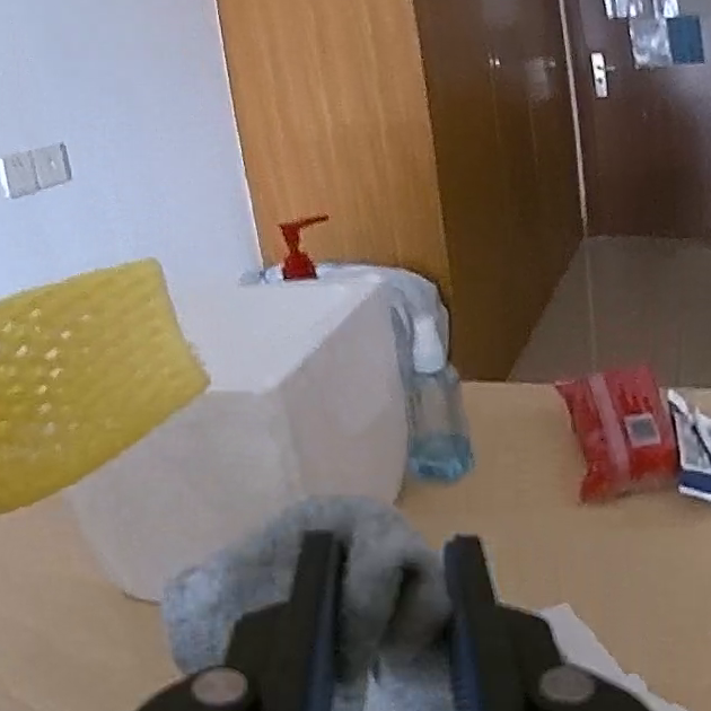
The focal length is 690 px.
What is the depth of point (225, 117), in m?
1.828
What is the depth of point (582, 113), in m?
3.721
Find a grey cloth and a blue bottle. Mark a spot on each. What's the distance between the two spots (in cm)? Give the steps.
Grey cloth: at (396, 604), depth ≈ 10.5 cm
Blue bottle: at (440, 451), depth ≈ 51.4 cm
Gap across the image ≈ 4.2 cm
Depth gap = 51.4 − 10.5 = 40.9 cm
Distance = √(gap across the image² + depth gap²) = √(4.2² + 40.9²) = 41.1 cm
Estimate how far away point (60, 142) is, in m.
1.311
